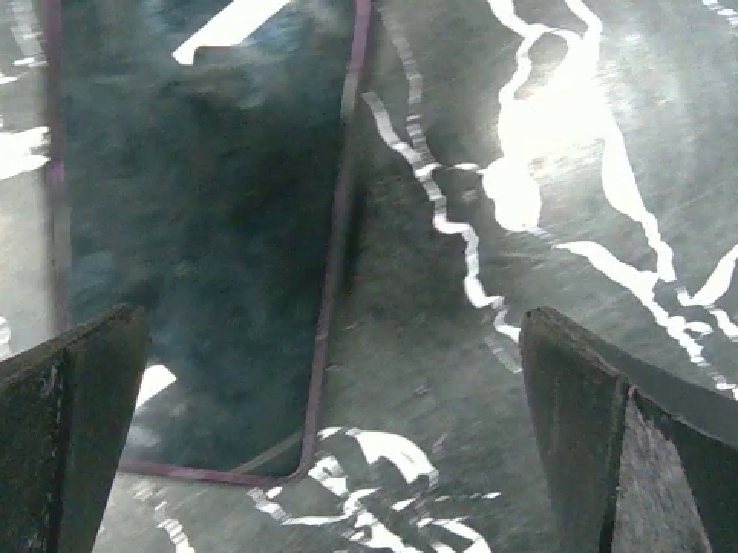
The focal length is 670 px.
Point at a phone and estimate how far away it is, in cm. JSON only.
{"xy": [208, 14], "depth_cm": 15.9}
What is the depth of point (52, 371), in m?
0.104
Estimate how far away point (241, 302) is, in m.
0.186
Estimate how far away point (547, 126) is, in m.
0.170
